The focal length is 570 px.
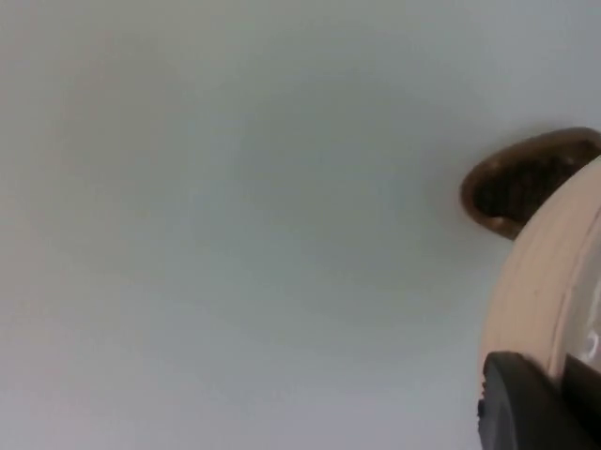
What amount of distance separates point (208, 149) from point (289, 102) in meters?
0.06

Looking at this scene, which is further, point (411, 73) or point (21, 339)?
point (411, 73)

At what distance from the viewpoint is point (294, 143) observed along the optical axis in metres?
0.34

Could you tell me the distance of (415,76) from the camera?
352 millimetres

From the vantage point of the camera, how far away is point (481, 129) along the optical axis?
0.35 m

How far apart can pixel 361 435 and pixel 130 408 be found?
0.424 ft

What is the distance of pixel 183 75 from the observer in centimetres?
33.5

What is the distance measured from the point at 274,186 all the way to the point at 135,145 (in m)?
0.08

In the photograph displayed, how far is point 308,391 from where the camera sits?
0.33m

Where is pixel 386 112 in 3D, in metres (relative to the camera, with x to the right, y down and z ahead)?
(0.050, -0.074, 0.347)

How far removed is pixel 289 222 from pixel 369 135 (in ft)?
0.23

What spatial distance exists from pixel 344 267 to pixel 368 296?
2.2cm

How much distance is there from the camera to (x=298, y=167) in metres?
0.34

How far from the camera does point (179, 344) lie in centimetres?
32.2

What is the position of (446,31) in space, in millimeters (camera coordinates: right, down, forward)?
(88, -126, 357)

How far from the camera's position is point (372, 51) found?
35.0cm

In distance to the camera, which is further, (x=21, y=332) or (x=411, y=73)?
(x=411, y=73)

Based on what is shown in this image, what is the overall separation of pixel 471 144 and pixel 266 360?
0.585 ft

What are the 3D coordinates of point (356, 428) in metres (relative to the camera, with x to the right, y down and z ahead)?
(0.030, 0.110, 0.329)

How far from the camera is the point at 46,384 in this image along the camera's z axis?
1.018 feet
